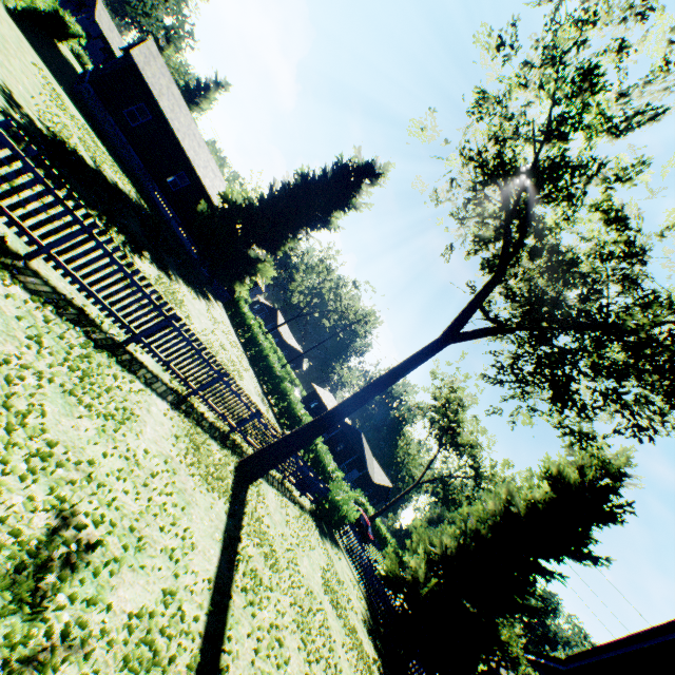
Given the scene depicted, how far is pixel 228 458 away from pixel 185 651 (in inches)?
236

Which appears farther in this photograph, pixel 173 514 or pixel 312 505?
pixel 312 505

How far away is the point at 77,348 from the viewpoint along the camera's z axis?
5.92 metres

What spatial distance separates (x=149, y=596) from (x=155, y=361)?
18.4 feet

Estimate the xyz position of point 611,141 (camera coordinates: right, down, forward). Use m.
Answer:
(8.57, -6.13, 10.57)

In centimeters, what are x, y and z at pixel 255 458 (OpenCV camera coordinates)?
(-254, 376, 1051)

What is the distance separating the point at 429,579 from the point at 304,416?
42.6ft

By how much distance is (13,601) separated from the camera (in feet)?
9.56

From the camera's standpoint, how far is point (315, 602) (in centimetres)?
1042

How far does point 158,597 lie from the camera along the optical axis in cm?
456

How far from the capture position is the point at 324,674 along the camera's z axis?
809cm

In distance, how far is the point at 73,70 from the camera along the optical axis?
1140 inches

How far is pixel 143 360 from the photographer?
8539 millimetres

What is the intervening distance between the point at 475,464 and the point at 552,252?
3107 cm

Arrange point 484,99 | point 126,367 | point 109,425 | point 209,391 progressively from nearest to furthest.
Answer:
1. point 109,425
2. point 126,367
3. point 209,391
4. point 484,99

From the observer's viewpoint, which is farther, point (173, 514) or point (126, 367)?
point (126, 367)

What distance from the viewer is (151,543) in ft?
16.5

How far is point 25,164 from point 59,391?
3.74 metres

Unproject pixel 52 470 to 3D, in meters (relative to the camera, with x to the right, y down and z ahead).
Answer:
(-3.44, 1.61, 4.07)

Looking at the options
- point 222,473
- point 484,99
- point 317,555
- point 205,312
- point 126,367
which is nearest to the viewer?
point 126,367

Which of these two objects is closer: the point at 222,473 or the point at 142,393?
the point at 142,393

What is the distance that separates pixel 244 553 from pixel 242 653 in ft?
7.32

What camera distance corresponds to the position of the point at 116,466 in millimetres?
5258
